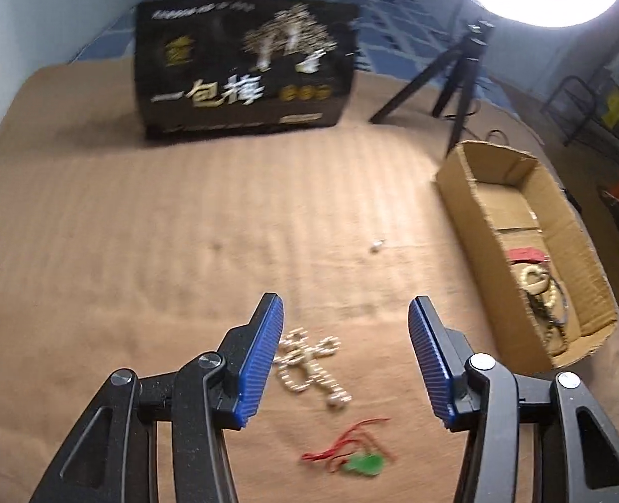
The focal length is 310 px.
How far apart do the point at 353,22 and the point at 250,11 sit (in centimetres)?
11.4

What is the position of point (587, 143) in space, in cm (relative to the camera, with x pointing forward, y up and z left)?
(140.7, 72.0, -193.9)

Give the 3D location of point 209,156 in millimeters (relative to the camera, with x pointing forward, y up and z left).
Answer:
(303, 97, 108)

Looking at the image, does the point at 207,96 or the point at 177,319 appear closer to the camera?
the point at 177,319

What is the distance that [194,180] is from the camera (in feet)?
0.94

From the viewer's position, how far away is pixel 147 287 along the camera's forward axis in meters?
0.23

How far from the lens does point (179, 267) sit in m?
0.24

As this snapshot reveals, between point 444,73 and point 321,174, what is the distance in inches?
19.38

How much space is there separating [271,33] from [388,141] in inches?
8.04

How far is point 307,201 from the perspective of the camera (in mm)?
299

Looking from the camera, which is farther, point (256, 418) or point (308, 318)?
point (308, 318)

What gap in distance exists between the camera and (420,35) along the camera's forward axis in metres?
0.70

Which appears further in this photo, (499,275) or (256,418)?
(499,275)

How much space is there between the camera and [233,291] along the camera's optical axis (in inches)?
9.53

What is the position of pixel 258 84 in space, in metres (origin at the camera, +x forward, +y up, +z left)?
(0.281, 0.169, 0.056)

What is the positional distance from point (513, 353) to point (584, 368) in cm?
16.7

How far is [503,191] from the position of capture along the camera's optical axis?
364mm

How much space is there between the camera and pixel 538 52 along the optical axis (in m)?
1.27

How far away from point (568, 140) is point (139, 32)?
204.1 centimetres

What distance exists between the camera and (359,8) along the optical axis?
252mm

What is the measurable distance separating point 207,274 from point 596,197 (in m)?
1.85
